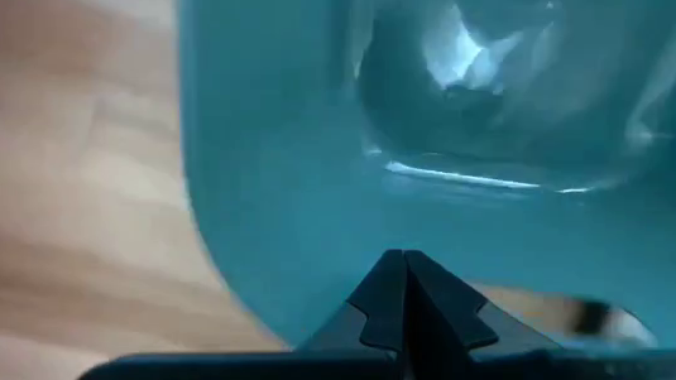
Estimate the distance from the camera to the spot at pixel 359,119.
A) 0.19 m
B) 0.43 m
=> A
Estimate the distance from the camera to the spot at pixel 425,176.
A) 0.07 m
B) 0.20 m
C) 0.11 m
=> B
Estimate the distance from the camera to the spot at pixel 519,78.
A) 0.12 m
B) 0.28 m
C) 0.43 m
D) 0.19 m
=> D
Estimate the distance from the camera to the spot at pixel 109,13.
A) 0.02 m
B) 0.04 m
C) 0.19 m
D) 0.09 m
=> C
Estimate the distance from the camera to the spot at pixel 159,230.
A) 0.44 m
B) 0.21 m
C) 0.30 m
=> B
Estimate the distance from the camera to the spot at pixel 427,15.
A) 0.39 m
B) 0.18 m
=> B
